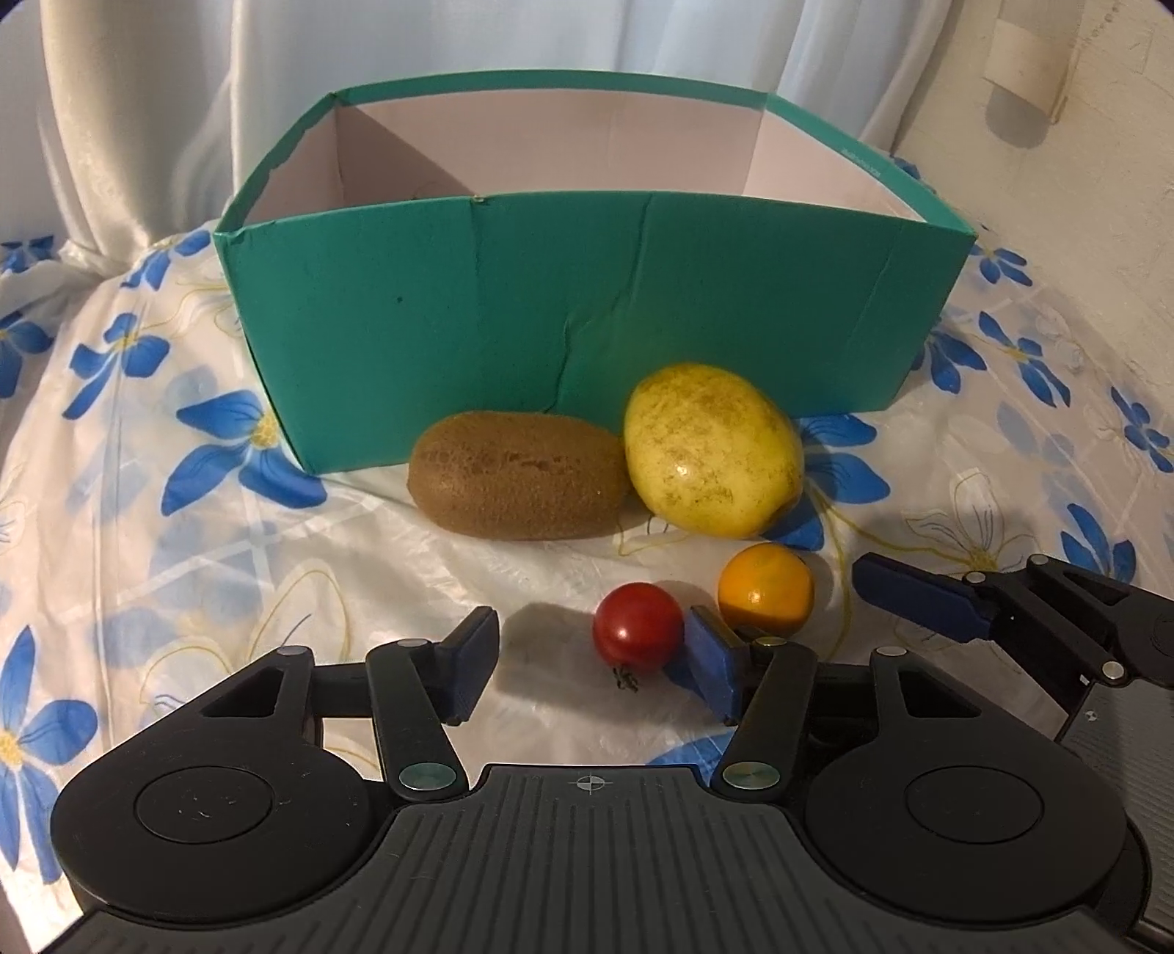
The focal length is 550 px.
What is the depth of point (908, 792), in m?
0.052
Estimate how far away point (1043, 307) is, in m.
0.381
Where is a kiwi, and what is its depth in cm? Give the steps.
Position in the image: (518, 478)
Edge pixels: (408, 472), (629, 481)
Size in the image = √((629 − 408)² + (481 − 472)²) = 221 px
True size ≈ 7.3 cm
Distance from the camera = focal length × true size / size in the image = 550 × 7.3 / 221 = 18.2 cm
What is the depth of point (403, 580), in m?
0.178
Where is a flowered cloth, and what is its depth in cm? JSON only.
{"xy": [221, 558], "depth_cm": 17.1}
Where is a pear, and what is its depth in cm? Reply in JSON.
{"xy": [712, 448], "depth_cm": 16.3}
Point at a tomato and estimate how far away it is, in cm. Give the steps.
Position in the image: (637, 624)
Edge pixels: (600, 656), (676, 601)
Size in the image = √((676 − 600)² + (656 − 601)²) = 94 px
True size ≈ 2.8 cm
Distance from the camera = focal length × true size / size in the image = 550 × 2.8 / 94 = 16.4 cm
